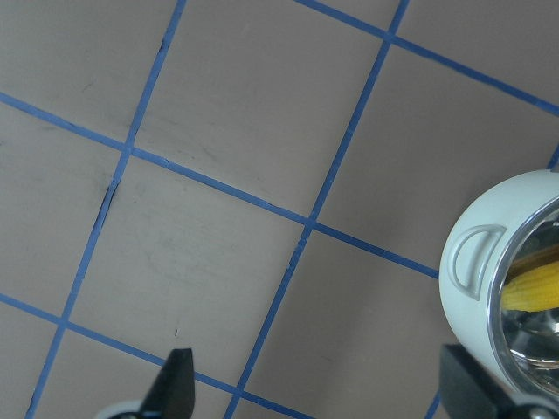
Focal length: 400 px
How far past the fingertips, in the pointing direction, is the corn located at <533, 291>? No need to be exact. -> 0.26 m
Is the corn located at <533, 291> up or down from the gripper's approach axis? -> Down
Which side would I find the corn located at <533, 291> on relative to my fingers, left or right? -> Right
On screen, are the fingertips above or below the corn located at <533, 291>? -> Below
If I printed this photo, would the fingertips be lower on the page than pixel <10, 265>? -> Yes
